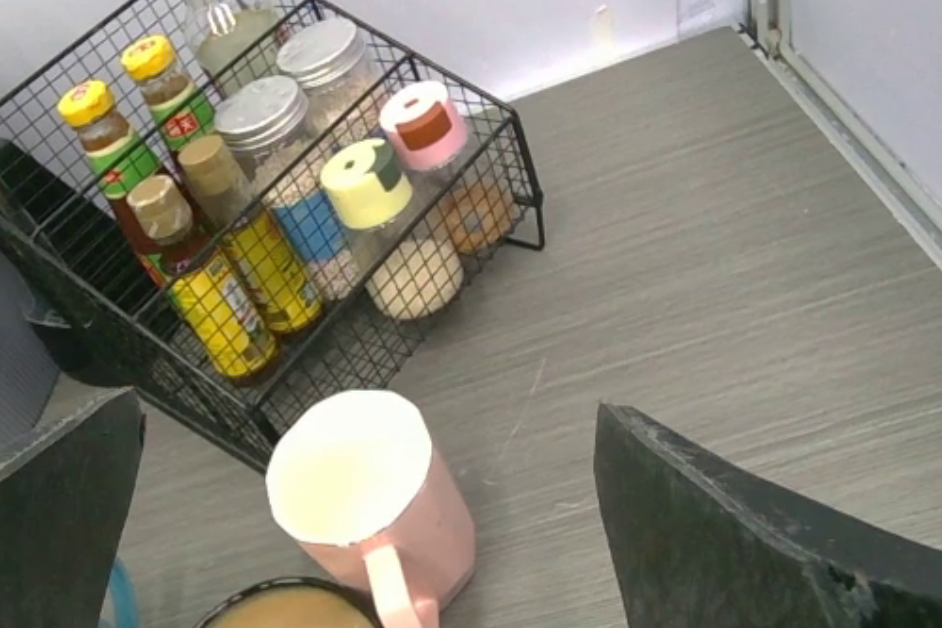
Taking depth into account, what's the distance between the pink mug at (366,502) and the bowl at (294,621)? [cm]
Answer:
9.4cm.
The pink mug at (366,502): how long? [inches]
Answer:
4.6in.
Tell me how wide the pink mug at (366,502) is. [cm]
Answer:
7.2cm.
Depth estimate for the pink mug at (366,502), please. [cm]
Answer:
36.1cm.
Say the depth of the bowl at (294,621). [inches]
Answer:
16.2in.
